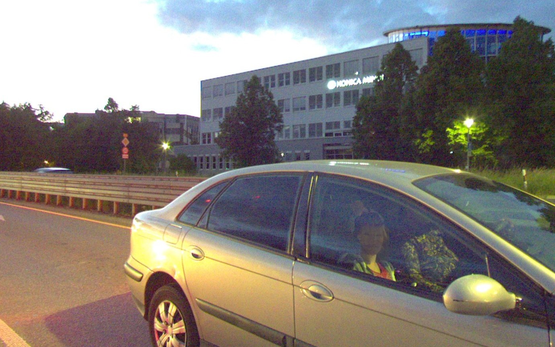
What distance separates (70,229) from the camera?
31.0ft

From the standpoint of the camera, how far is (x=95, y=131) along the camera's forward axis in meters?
62.8

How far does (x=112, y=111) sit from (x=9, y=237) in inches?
2390

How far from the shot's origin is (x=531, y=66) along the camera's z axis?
30.8 meters

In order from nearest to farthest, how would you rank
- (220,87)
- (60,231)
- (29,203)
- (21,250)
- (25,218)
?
(21,250) → (60,231) → (25,218) → (29,203) → (220,87)

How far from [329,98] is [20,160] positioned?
3965cm

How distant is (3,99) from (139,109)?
20136 millimetres

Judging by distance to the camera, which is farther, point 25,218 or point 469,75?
point 469,75

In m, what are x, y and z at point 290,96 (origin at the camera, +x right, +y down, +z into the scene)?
(1.86, -10.39, 54.89)

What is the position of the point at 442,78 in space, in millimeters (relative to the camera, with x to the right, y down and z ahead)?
(11849, -6634, 28162)

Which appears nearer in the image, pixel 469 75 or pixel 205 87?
pixel 469 75

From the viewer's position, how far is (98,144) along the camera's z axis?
61.9 metres

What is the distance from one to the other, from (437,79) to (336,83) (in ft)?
74.9

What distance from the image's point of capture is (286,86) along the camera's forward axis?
2460 inches

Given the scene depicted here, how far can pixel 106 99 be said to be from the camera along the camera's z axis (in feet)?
214

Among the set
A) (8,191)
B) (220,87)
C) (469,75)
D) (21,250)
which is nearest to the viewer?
(21,250)

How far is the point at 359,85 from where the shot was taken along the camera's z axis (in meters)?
48.7

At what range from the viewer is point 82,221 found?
10.8m

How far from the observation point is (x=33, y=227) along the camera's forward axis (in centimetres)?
976

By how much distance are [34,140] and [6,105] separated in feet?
25.6

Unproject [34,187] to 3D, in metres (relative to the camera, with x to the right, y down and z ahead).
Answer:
(-9.17, 0.51, 15.28)

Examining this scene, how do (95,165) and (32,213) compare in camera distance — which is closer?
(32,213)

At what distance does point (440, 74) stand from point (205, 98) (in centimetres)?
4370
